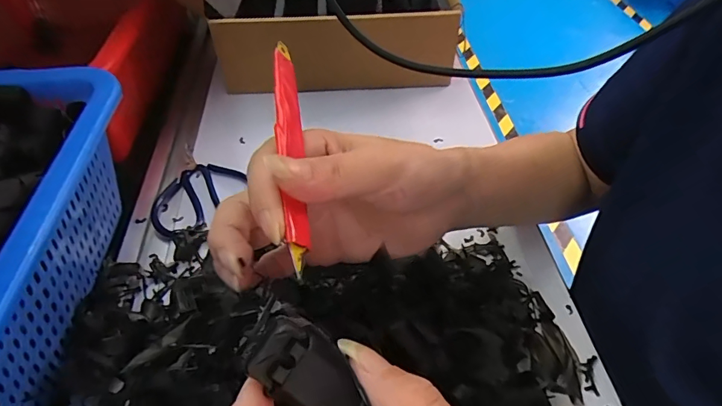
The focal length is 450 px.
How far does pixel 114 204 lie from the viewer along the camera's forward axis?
0.356m

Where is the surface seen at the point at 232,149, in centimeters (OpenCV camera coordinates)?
(-12.8, -5.3, 44.3)

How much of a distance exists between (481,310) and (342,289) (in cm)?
9.3

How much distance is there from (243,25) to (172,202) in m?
0.190

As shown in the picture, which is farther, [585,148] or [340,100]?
[340,100]

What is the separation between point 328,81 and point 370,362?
1.452ft

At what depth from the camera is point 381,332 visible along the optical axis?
0.229 m

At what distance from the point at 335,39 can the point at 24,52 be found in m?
0.478

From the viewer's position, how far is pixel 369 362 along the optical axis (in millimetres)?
144

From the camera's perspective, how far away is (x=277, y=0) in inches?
20.67

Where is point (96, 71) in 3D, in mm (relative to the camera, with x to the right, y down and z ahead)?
(-190, -94, 321)

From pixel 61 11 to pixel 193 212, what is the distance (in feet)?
1.899

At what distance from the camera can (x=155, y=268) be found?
33.8cm

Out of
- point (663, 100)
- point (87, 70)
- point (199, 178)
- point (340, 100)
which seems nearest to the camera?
point (663, 100)

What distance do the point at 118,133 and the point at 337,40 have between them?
235 mm

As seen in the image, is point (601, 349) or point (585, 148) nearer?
point (601, 349)

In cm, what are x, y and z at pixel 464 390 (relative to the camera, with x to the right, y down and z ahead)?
(5.2, 9.4, 22.3)

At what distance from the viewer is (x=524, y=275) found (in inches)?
13.17

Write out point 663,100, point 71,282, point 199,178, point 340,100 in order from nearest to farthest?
point 663,100 < point 71,282 < point 199,178 < point 340,100

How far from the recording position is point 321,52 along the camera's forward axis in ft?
1.616

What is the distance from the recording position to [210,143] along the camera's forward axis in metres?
0.437

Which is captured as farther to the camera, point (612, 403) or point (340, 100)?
point (340, 100)

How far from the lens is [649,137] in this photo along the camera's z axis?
25.3 cm
